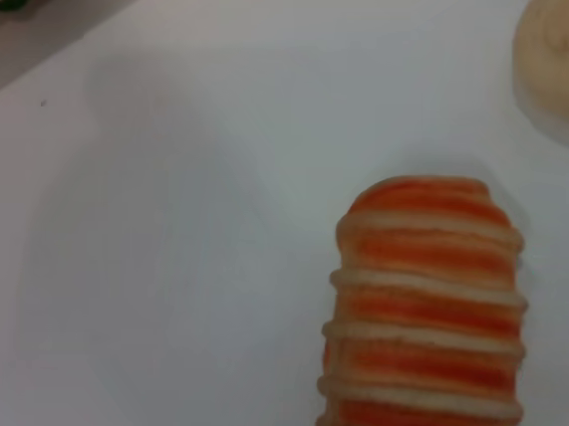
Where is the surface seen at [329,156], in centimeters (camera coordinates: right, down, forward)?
(1.8, -2.2, 23.8)

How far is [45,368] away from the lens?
0.23 m

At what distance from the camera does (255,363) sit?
0.22m

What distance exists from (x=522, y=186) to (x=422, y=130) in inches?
1.67

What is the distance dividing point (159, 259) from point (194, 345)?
36 millimetres

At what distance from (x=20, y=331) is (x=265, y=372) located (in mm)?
97

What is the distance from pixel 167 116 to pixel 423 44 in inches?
4.27

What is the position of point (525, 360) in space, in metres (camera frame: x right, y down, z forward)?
(0.082, 0.051, 0.208)

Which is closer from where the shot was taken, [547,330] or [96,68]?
[547,330]

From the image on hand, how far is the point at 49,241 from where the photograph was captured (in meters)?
0.24

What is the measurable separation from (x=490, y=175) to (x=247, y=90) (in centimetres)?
10.2

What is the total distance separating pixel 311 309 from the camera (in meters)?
0.22

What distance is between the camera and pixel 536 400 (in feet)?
0.67

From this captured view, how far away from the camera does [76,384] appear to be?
0.738 feet

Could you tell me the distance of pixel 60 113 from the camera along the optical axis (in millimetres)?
258

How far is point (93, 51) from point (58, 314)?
0.11 m

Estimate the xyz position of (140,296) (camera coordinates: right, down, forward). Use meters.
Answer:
(-0.055, 0.032, 0.231)

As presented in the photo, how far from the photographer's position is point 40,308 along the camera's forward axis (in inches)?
9.25

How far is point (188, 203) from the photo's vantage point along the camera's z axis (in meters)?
0.24
